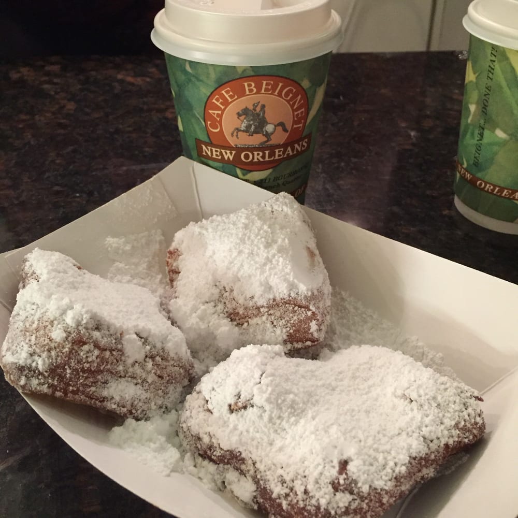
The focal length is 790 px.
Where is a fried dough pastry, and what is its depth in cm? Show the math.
Pixel: (249, 279)
Edge pixels: (174, 293), (324, 267)
Apparent size = sqrt((324 - 174)^2 + (293 - 267)^2) = 152 px
Physical size ≈ 7.3 cm
Depth = focal length * physical size / apparent size = 790 * 7.3 / 152 = 37.9 cm
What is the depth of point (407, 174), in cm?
52.7
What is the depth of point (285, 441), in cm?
31.8
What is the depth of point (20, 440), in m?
0.353
